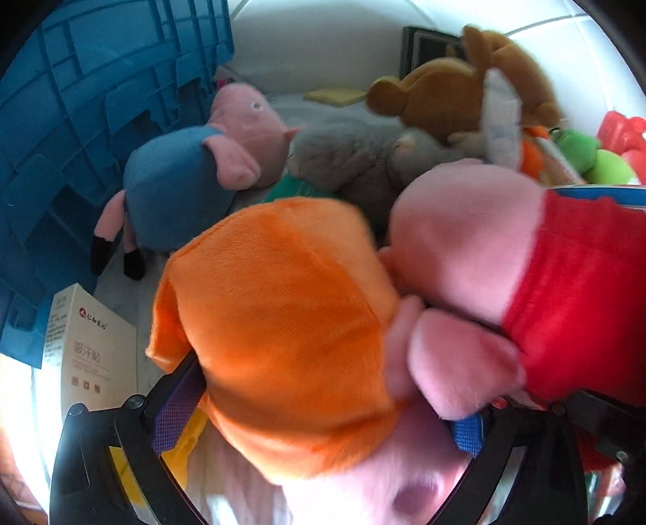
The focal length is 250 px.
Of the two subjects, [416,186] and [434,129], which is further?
[434,129]

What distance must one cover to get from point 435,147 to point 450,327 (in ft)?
0.40

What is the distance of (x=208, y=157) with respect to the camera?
15.9cm

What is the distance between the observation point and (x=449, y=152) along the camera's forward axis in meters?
0.13

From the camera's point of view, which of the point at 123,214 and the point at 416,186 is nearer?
the point at 416,186

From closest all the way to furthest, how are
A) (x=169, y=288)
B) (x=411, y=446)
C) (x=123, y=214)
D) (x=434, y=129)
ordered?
(x=411, y=446) < (x=169, y=288) < (x=123, y=214) < (x=434, y=129)

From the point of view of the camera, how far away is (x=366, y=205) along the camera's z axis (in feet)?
0.53

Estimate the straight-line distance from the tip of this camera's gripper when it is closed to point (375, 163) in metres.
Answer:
0.11

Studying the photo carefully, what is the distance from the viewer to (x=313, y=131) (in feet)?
0.49

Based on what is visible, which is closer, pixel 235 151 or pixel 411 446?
pixel 411 446

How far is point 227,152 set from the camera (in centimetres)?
16.3

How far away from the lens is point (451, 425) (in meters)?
0.07

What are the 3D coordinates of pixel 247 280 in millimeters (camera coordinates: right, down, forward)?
(-23, 1, 78)

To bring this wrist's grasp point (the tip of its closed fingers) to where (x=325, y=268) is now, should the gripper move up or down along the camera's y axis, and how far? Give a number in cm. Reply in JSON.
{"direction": "up", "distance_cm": 3.7}

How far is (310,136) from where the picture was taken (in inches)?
5.94

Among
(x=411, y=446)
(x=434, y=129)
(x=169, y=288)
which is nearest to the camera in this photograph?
(x=411, y=446)

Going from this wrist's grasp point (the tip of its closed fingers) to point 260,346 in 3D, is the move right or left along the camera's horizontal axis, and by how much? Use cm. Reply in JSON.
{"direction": "left", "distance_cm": 1.7}

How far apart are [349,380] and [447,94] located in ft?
0.72

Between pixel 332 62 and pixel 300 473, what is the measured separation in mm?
635

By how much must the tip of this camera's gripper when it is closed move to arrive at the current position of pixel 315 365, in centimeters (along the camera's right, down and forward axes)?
(-0.1, -0.8, -6.0)

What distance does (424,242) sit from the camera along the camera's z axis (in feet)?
0.27

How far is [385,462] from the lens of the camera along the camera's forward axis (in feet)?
0.20

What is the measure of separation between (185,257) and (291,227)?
0.04m

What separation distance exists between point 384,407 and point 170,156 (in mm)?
201

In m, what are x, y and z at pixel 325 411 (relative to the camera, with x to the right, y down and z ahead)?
(0.002, 0.041, 0.067)

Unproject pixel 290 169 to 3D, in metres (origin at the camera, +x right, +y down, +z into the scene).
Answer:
(-0.020, -0.075, 0.164)

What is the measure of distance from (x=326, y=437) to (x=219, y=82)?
0.65m
